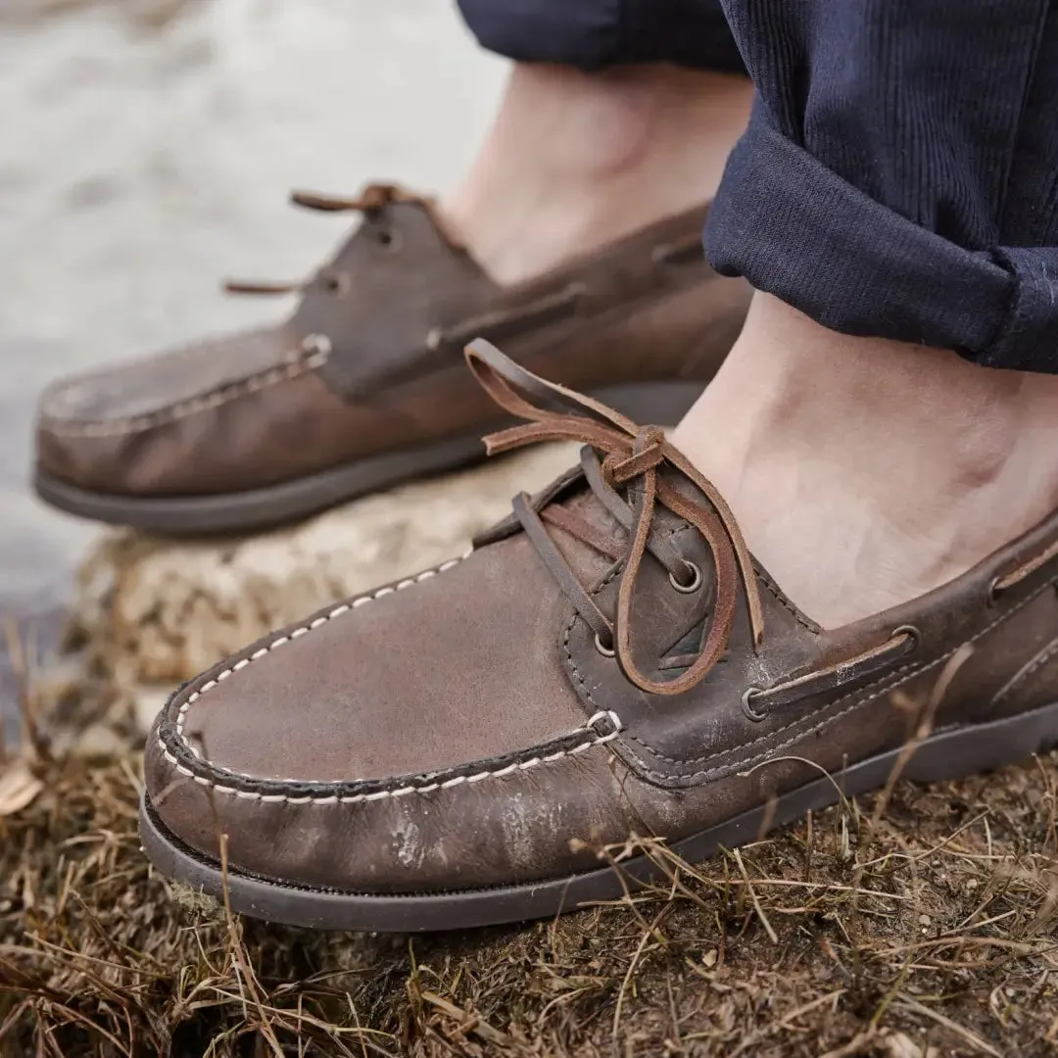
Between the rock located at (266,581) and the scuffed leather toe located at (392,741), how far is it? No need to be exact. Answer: 16 cm.
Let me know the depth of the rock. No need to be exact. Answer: 58 cm.
